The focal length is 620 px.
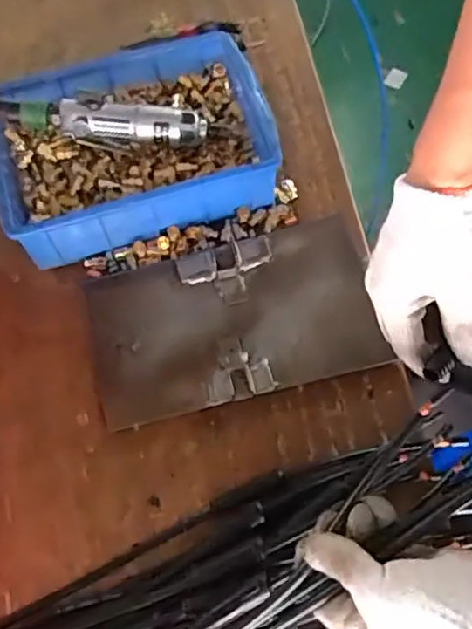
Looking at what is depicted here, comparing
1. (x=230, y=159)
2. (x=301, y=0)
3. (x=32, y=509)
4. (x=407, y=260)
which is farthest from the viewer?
(x=301, y=0)

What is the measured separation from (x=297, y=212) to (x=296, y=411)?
9.35 inches

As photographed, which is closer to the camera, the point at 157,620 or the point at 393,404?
the point at 157,620

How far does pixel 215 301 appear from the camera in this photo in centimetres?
65.0

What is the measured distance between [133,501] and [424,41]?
5.417 feet

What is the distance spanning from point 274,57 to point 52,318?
0.442 metres

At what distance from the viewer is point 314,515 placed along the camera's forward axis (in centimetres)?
52.5

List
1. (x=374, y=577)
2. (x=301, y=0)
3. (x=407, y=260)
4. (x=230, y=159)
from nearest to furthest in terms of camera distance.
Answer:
(x=374, y=577) < (x=407, y=260) < (x=230, y=159) < (x=301, y=0)

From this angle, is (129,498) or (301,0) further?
(301,0)

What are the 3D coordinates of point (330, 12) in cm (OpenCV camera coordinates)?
(25.2, -79.9, 168.1)

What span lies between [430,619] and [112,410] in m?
0.354

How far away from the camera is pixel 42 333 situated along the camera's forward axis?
0.660 metres

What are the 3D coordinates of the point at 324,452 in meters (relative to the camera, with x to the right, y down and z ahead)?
(0.085, 0.134, 0.588)

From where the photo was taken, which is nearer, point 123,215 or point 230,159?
point 123,215

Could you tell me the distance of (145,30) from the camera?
85.5cm

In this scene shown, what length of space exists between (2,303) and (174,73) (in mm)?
325

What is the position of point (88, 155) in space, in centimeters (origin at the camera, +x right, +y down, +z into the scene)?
(-16.4, -17.6, 70.9)

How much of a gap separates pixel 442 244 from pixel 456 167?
5.3 cm

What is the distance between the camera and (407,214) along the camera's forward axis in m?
0.445

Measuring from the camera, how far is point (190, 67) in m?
0.733

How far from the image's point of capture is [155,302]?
65.1 centimetres

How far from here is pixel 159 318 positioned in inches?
25.34

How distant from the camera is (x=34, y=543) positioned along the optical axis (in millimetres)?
557
